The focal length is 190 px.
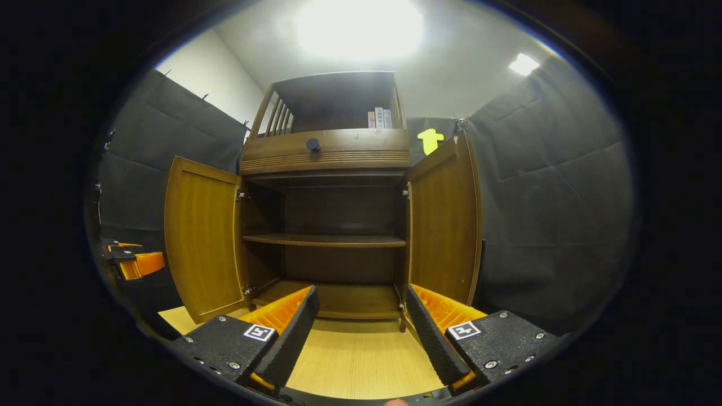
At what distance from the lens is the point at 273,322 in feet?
0.262

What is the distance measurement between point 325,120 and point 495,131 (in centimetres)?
94.8

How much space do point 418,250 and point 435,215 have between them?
0.131 metres

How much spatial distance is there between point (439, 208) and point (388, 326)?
1.759ft

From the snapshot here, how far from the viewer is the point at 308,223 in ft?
2.667

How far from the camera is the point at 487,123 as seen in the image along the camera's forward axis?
77.0cm

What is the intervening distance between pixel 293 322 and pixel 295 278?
84.6 cm

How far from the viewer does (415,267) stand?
0.431 m

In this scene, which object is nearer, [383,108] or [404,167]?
[404,167]

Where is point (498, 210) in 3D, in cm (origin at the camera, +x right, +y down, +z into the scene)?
(70.1, 1.9, 73.9)

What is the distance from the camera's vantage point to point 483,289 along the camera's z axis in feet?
2.393

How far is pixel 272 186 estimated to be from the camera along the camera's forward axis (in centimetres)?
62.2

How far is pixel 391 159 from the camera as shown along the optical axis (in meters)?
0.480

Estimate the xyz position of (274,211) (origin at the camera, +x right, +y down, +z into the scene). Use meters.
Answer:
(-0.377, 0.019, 0.718)

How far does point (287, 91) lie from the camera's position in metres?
0.617

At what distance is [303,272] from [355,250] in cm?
29.5

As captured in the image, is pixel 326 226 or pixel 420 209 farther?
pixel 326 226

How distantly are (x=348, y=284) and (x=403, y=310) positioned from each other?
0.367m

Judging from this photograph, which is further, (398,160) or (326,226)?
(326,226)

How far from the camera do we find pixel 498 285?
63.1cm

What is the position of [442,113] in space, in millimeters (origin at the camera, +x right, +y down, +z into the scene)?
(636, -842, 1150)
